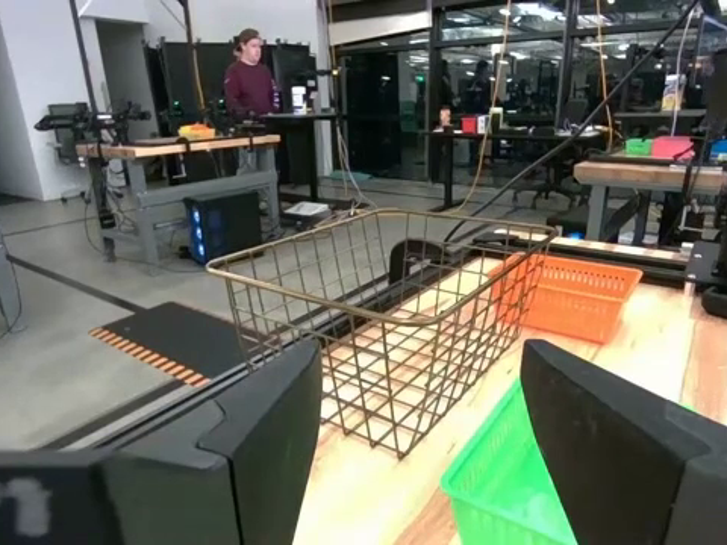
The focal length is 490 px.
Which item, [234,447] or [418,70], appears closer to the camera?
[234,447]

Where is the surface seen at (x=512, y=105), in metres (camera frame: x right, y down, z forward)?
(1.284, -1.441, 4.170)

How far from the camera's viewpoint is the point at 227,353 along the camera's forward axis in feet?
7.19

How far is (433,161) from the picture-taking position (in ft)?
15.35

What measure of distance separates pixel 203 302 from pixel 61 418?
42.44 inches

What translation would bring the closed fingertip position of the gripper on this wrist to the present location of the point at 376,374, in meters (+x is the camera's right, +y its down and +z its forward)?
(-0.002, 0.077, 0.358)

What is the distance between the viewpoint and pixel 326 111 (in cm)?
397.4

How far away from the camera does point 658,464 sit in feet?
0.20

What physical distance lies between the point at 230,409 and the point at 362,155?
5.10 meters

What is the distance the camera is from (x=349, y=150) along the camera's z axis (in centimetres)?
505.0

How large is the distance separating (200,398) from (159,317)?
2378 mm

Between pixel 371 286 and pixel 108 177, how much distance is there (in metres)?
3.52

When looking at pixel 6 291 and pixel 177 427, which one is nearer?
pixel 177 427

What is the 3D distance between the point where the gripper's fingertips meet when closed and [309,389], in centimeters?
3.0

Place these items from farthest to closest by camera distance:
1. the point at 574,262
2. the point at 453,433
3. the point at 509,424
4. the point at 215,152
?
1. the point at 215,152
2. the point at 574,262
3. the point at 453,433
4. the point at 509,424

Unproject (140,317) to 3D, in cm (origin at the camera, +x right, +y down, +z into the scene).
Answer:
(-116.6, 23.3, 259.8)

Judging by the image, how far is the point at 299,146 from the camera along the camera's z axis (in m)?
4.47

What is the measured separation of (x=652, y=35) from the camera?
3.49 metres

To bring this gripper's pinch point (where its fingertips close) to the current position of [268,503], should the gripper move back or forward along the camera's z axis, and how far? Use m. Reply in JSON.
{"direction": "back", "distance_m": 0.036}

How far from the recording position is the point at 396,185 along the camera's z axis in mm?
4819

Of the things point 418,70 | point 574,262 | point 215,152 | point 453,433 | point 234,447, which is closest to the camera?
point 234,447

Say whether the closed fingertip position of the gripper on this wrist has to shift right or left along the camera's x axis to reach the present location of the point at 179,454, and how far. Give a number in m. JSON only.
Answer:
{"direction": "left", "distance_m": 0.037}

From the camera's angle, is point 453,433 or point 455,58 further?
point 455,58

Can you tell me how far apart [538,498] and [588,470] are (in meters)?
0.28

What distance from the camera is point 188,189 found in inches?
128.83

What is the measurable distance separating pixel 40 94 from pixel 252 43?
2.30 m

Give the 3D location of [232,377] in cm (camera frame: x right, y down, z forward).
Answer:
(-11.8, 9.5, 44.8)
